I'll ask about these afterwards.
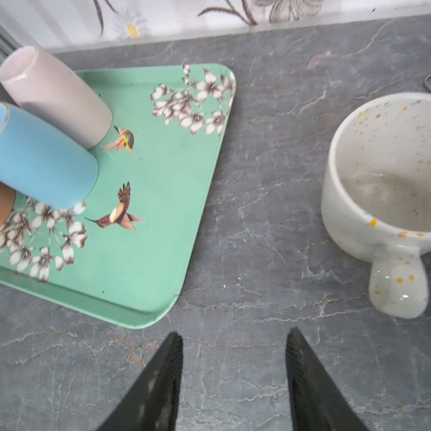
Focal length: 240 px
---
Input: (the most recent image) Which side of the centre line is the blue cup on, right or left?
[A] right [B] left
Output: B
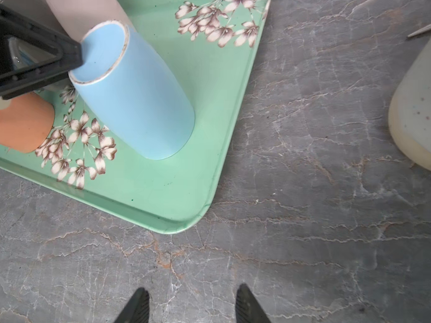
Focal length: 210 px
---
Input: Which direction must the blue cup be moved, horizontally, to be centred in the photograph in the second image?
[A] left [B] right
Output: B
